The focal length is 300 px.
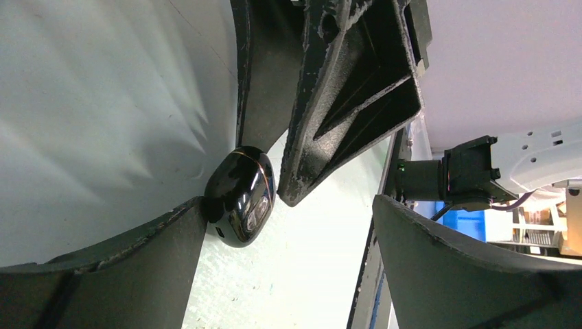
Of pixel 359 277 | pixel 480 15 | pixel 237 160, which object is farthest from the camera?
pixel 480 15

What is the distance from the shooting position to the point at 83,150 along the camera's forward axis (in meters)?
0.112

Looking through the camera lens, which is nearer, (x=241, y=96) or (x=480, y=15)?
(x=241, y=96)

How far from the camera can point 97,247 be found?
0.275ft

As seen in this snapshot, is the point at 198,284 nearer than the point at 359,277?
Yes

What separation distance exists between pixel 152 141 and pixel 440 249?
0.124 meters

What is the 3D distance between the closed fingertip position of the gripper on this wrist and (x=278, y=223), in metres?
0.070

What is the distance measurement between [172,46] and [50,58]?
0.054m

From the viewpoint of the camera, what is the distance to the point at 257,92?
155mm

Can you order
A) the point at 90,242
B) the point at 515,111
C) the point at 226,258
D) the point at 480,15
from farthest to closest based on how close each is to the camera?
the point at 515,111 > the point at 480,15 > the point at 226,258 > the point at 90,242

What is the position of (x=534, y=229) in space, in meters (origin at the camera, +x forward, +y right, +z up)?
(3.564, 2.948, -0.795)

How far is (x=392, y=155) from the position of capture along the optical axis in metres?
0.460

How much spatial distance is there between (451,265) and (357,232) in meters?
0.270

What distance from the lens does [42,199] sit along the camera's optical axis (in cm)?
10.1

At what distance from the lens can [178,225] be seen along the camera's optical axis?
112 mm

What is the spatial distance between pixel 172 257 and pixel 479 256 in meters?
0.097

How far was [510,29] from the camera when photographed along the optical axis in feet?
1.734

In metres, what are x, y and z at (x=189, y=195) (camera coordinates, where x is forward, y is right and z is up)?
(0.151, -0.053, -0.015)

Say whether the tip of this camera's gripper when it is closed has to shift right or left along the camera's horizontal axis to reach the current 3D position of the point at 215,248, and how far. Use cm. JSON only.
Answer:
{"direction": "left", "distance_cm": 4.1}

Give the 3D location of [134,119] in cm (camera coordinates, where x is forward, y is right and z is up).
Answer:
(12.9, -7.0, 2.0)

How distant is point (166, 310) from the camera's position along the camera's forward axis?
0.101 metres

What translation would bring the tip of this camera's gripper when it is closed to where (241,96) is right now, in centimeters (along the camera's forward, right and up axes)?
(0.4, -2.5, 5.4)

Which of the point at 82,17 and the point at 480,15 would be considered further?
the point at 480,15

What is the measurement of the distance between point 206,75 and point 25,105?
8.4cm

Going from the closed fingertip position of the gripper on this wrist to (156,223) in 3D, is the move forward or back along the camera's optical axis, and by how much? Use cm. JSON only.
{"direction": "back", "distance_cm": 4.5}

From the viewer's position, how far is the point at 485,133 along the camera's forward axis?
704mm

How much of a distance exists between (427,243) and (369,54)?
81 mm
